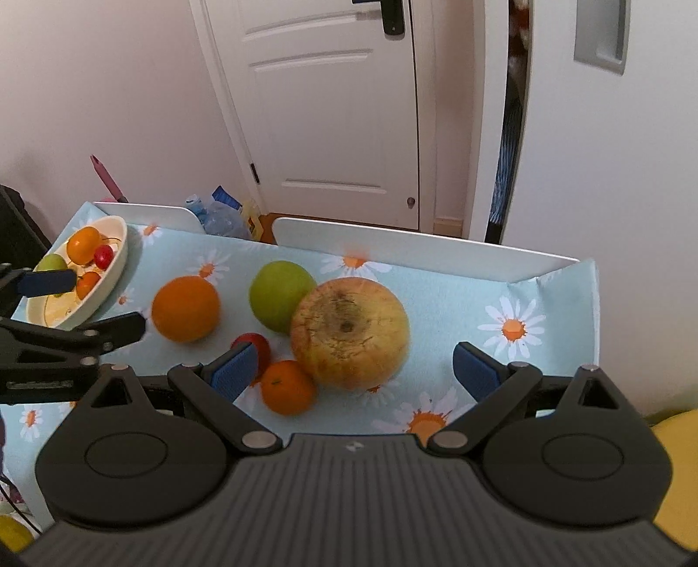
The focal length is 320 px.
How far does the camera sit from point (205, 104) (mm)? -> Approx. 1114 mm
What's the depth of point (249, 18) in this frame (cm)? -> Approx. 87.4 cm
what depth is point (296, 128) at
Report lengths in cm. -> Approx. 120.0 cm
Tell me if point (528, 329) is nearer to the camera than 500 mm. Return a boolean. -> True
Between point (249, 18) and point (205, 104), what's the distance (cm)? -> Approx. 40.3 cm
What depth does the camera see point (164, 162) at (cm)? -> Approx. 100.7 cm
